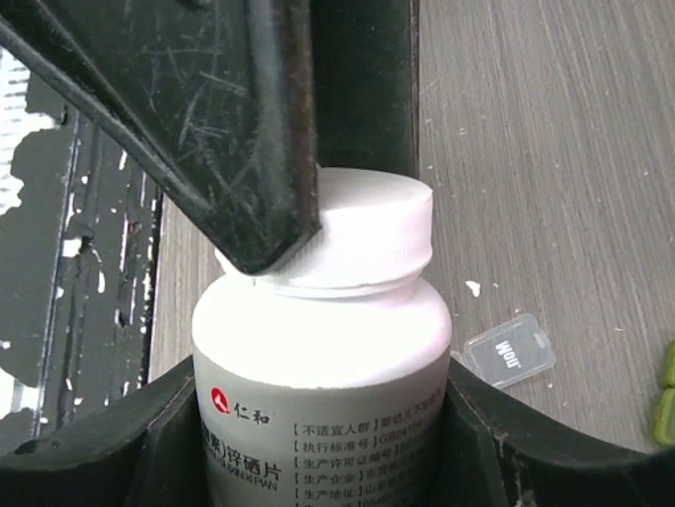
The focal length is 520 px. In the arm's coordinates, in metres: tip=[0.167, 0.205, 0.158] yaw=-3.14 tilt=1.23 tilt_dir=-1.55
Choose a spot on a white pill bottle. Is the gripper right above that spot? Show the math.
White pill bottle: pixel (324, 352)
Going straight down, the gripper lands at: (322, 351)
Gap right in the image ≈ 0.004 m
Gap up in the image ≈ -0.015 m
Image right, in the arm's axes = (cos(yaw), sin(yaw)) = (cos(-3.14), sin(-3.14)) = (-1.000, -0.002)
Image up, in the arm's axes = (-sin(yaw), cos(yaw)) = (0.002, -1.000)
Move = gap right × image right + gap up × image up = 0.004 × (-1.000, -0.002) + (-0.015) × (0.002, -1.000) = (-0.004, 0.015) m
Goal = tip + move = (0.167, 0.205) + (-0.004, 0.015) = (0.163, 0.220) m
Length of the move = √((-0.004)² + 0.015²) = 0.016 m
Lined up (within 0.02 m)? 0.016 < 0.02, so yes
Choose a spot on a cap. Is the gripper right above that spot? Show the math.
Cap: pixel (373, 239)
Going straight down, the gripper lands at: (322, 351)
Gap right in the image ≈ 0.013 m
Gap up in the image ≈ 0.002 m
Image right, in the arm's axes = (cos(yaw), sin(yaw)) = (cos(-3.14), sin(-3.14)) = (-1.000, -0.002)
Image up, in the arm's axes = (-sin(yaw), cos(yaw)) = (0.002, -1.000)
Move = gap right × image right + gap up × image up = 0.013 × (-1.000, -0.002) + 0.002 × (0.002, -1.000) = (-0.013, -0.002) m
Goal = tip + move = (0.167, 0.205) + (-0.013, -0.002) = (0.154, 0.203) m
Length of the move = √((-0.013)² + (-0.002)²) = 0.013 m
Lined up (within 0.02 m)? 0.013 < 0.02, so yes
